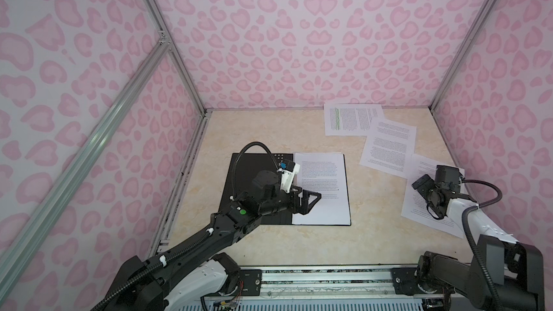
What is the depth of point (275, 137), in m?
1.12
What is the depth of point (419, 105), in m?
1.27
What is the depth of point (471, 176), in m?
1.02
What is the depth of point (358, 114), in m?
1.21
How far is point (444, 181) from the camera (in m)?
0.70
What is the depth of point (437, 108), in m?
1.24
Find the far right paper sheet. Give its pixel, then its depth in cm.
(387, 139), 111.0 cm
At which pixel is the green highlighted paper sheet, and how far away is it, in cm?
(340, 120), 119.0 cm
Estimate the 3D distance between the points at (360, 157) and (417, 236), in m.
0.36
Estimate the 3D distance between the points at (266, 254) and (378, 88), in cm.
87.3
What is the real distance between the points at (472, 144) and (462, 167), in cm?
12.0
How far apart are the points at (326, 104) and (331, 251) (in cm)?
69.5
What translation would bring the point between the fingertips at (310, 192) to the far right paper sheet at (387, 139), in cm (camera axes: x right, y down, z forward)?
36.0, -15.8, 33.2
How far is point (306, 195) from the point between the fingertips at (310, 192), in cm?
10.1
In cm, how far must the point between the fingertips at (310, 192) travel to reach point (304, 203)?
10.5
